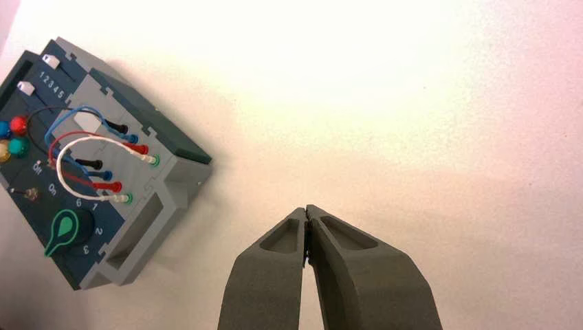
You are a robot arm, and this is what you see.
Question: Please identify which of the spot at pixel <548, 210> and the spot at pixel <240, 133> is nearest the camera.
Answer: The spot at pixel <548, 210>, by the look of it.

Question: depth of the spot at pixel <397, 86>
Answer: The depth is 34.6 cm.

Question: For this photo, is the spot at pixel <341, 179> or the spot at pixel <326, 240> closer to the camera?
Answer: The spot at pixel <326, 240> sits closer.

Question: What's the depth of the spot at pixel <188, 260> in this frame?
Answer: About 40.0 cm from the camera.

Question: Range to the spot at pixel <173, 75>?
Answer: It's 45.6 cm away.

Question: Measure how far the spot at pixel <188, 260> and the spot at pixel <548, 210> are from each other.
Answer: roughly 41.7 cm

